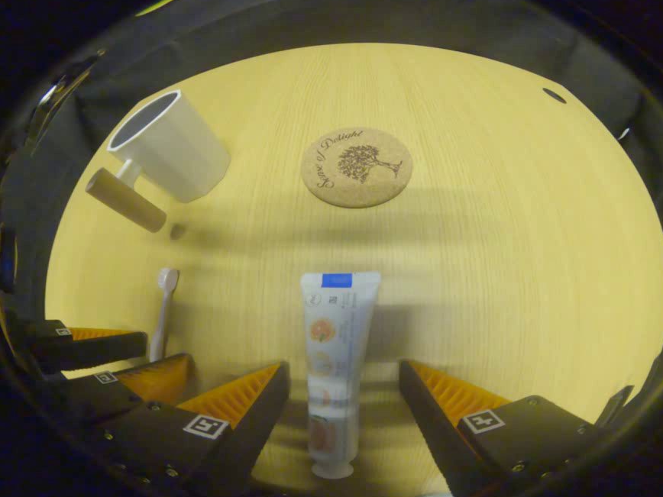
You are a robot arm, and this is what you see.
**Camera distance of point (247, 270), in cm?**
17.9 centimetres.

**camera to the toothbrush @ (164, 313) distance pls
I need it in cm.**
17.0 centimetres.

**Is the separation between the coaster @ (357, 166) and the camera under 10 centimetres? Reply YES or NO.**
NO.

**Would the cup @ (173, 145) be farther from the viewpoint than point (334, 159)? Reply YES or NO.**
NO.

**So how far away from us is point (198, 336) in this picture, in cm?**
16.6 centimetres.

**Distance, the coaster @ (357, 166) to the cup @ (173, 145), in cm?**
15.1 centimetres.

